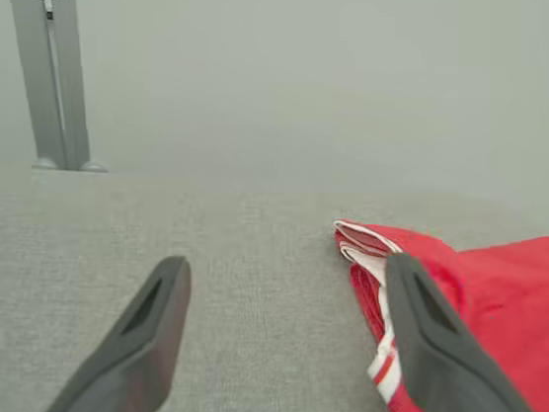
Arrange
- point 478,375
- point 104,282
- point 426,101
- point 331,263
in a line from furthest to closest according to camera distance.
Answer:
point 426,101
point 331,263
point 104,282
point 478,375

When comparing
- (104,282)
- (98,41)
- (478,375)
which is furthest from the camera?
(98,41)

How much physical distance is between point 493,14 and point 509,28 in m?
0.033

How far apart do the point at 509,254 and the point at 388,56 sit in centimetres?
43.2

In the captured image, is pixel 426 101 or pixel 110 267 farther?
pixel 426 101

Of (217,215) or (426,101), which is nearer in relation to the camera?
(217,215)

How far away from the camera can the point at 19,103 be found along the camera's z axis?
0.677 meters

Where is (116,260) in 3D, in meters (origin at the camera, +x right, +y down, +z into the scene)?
(-0.101, 0.035, 0.307)

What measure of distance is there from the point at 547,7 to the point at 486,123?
173mm

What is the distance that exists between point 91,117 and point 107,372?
0.679 metres

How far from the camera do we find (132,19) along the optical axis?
2.093 ft

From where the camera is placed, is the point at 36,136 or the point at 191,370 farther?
the point at 36,136

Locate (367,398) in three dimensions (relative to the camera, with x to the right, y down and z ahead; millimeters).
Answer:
(47, 97, 241)

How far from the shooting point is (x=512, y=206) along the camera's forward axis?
2.712ft

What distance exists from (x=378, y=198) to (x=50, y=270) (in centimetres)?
28.3

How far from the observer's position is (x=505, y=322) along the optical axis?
262 mm

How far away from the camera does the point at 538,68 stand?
2.342 ft

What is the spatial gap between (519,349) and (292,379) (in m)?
0.120

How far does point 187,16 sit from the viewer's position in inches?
25.22

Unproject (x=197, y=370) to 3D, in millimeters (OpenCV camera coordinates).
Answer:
(-38, 83, 240)

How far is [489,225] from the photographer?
435mm

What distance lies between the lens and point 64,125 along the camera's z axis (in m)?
0.700

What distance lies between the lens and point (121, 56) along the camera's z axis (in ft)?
2.163
